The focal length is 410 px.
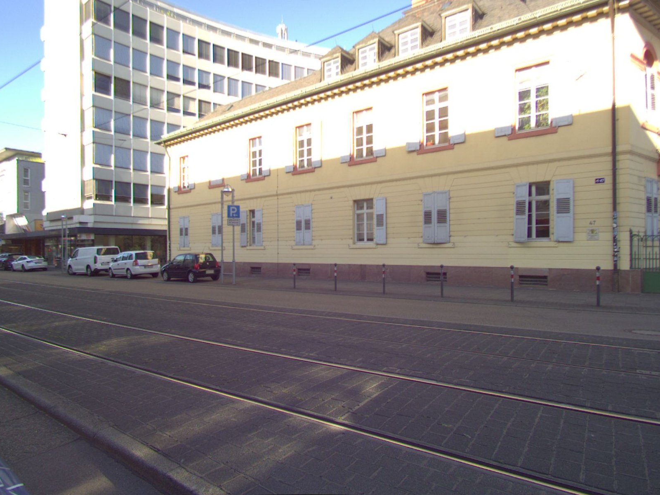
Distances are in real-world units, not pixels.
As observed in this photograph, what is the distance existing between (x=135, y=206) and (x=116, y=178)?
3.00 m

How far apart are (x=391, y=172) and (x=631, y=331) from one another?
11743 mm

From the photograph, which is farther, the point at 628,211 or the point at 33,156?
the point at 33,156

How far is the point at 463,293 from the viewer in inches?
540

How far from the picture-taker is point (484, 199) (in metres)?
15.7

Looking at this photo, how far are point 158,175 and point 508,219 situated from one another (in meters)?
35.7

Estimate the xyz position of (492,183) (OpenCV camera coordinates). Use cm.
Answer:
(598, -230, 1553)

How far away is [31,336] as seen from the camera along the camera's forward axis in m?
6.90

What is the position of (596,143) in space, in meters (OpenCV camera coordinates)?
(8.50, -3.24, 13.66)

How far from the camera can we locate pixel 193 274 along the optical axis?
1994 centimetres

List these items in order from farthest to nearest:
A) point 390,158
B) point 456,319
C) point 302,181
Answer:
1. point 302,181
2. point 390,158
3. point 456,319

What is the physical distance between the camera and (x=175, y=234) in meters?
27.8

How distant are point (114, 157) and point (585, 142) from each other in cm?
3756

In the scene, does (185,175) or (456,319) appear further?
(185,175)

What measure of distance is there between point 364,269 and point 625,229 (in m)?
9.49

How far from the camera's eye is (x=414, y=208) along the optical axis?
1733 cm

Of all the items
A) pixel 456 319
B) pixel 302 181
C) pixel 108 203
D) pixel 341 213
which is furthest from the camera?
pixel 108 203

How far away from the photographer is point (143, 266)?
23181 millimetres

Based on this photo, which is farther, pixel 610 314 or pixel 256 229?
pixel 256 229

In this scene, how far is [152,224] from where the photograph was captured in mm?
40423

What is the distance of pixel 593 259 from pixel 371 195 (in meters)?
8.64

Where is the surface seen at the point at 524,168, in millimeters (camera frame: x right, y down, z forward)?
(6829, -2723, 14911)

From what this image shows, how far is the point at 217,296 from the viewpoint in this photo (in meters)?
14.4
